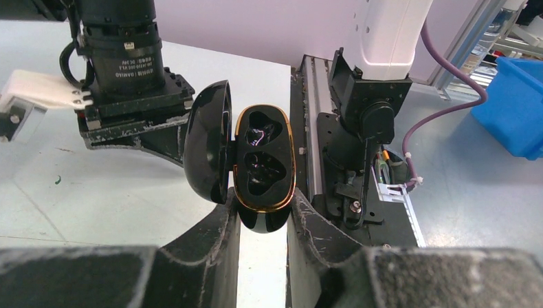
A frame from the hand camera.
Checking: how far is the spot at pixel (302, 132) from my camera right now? Approximately 0.457 m
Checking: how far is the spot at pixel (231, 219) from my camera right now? Approximately 0.101 m
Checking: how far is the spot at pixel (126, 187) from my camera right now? Approximately 0.324 m
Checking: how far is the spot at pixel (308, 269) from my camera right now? Approximately 0.070 m
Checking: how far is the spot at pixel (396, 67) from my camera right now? Approximately 0.280 m
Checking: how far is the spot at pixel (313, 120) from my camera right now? Approximately 0.473 m
